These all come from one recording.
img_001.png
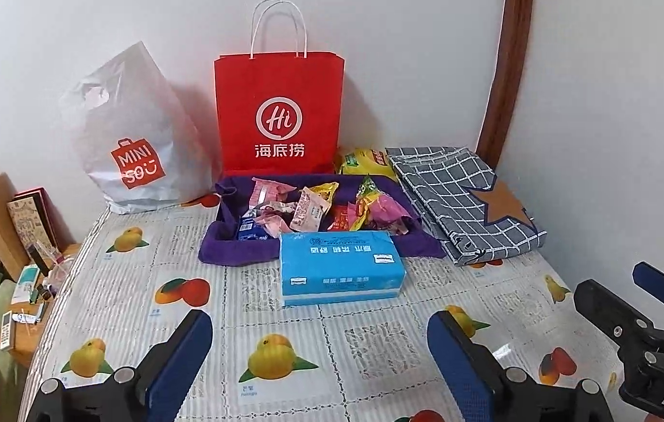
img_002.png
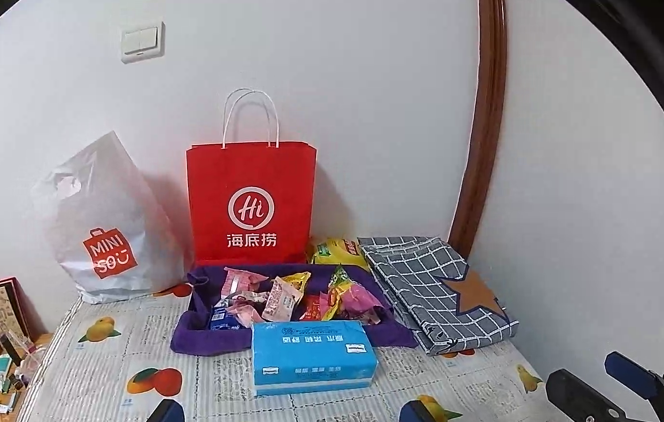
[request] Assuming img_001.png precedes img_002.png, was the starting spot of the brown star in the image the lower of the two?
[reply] No.
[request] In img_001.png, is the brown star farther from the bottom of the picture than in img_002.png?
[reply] Yes.
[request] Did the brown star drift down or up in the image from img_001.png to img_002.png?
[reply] Down.
